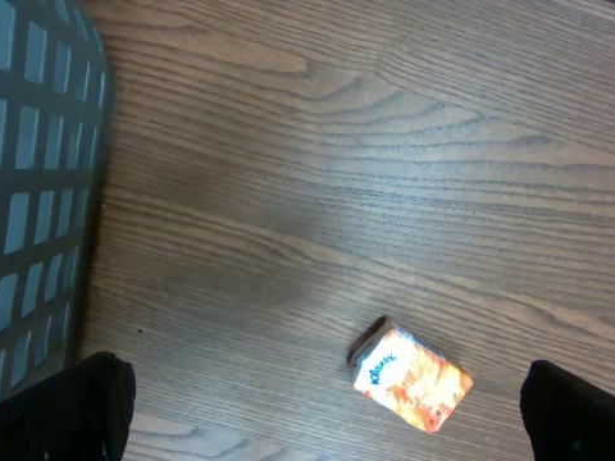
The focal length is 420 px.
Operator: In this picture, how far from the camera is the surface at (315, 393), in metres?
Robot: 0.32 m
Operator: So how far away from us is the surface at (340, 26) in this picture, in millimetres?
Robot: 290 mm
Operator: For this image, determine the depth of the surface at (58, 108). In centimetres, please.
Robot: 20 cm
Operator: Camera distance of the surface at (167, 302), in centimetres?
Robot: 31 cm
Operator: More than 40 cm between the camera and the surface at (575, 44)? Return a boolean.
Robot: false
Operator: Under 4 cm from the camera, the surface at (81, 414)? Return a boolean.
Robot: false
